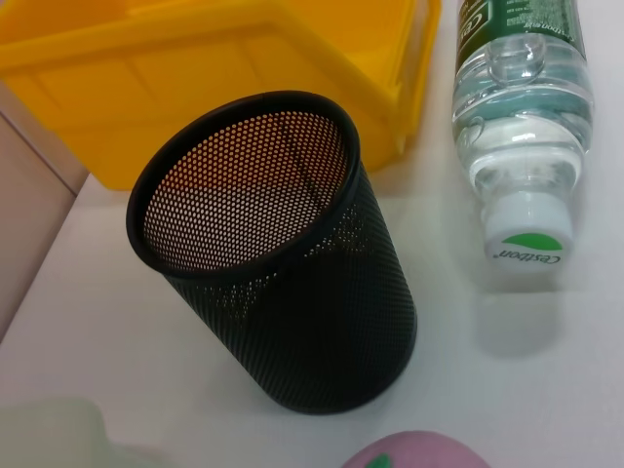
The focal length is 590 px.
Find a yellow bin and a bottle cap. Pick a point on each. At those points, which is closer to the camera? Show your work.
Yellow bin: pixel (113, 73), depth ≈ 29.0 cm
Bottle cap: pixel (529, 238), depth ≈ 22.1 cm
Comparison: 22.1 < 29.0
Closer to the camera: bottle cap
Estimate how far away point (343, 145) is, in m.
0.201
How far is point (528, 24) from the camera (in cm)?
26.4
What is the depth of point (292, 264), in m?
0.173
